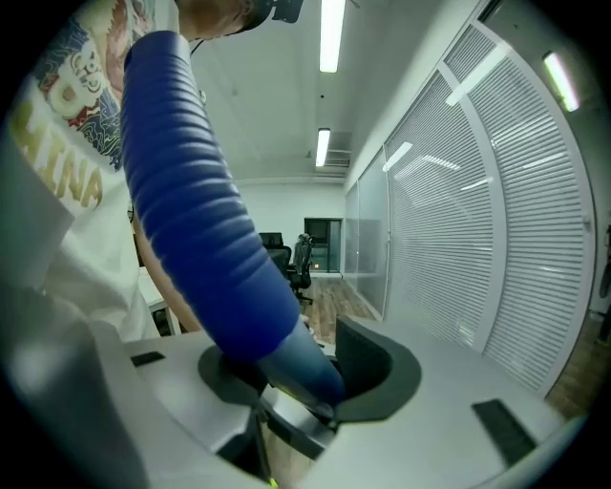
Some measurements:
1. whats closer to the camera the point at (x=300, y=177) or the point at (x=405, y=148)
The point at (x=405, y=148), I think.
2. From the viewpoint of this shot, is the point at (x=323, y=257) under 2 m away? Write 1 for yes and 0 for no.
0
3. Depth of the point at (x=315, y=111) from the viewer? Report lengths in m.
That's 2.32 m.
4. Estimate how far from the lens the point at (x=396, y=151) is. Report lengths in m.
Roughly 1.37 m.
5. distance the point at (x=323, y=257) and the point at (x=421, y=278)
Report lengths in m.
3.77 m
